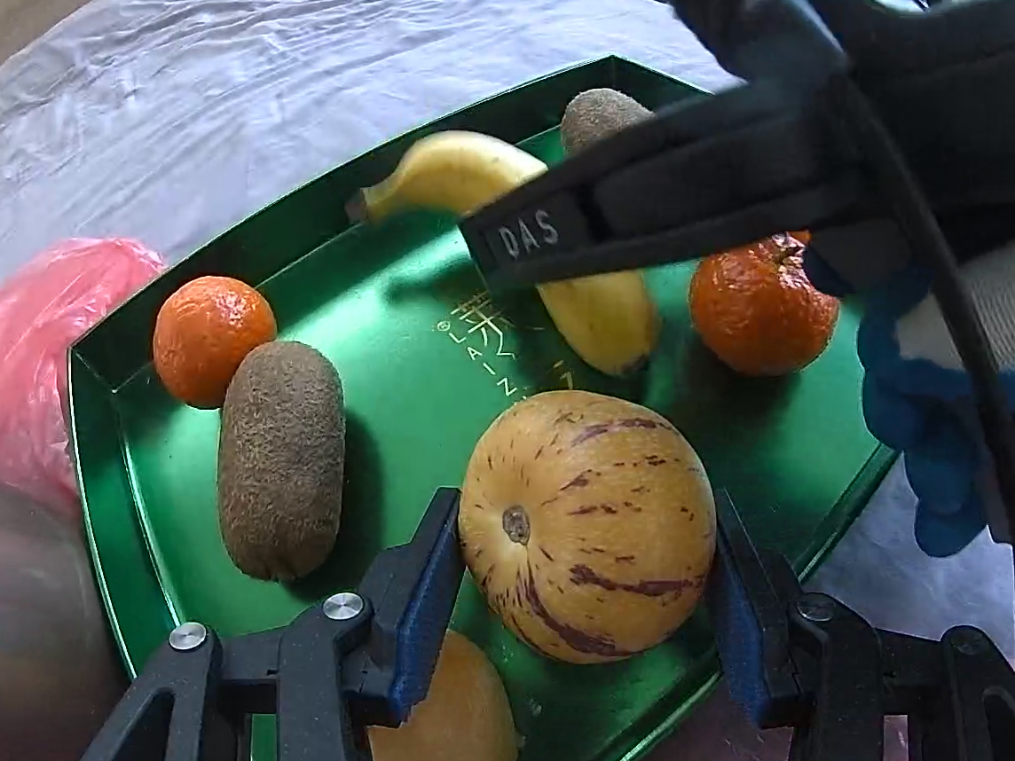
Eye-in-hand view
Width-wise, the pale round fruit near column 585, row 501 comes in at 48 millimetres.
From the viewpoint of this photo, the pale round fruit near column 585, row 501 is 85 millimetres away.
